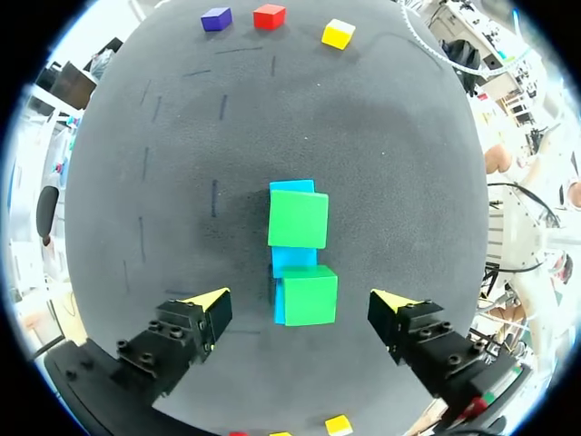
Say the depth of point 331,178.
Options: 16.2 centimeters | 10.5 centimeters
16.2 centimeters
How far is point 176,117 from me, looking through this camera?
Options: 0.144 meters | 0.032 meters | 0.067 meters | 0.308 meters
0.144 meters
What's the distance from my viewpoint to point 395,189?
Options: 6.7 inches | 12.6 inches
6.7 inches
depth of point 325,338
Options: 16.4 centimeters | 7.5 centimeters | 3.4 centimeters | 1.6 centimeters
16.4 centimeters
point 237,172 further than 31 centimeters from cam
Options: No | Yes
No
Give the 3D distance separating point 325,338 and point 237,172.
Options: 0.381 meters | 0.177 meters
0.177 meters
